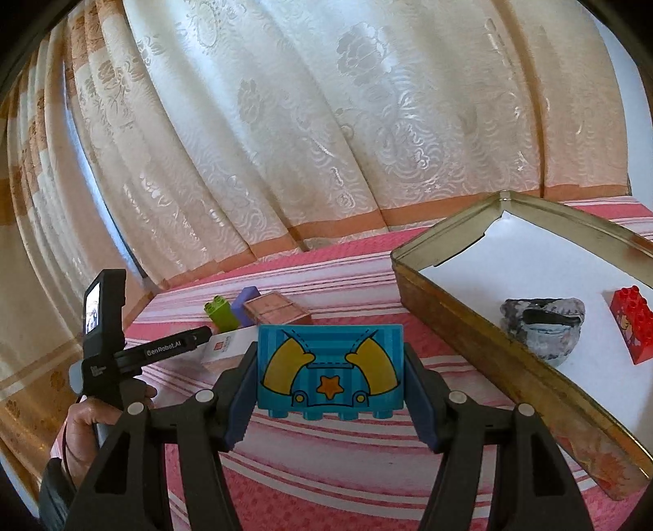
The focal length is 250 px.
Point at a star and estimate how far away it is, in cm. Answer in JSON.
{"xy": [329, 388], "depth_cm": 9.3}
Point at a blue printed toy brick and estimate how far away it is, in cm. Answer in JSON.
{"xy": [316, 369], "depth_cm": 9.5}
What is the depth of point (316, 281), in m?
0.333
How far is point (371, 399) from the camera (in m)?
0.092
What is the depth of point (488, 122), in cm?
24.1
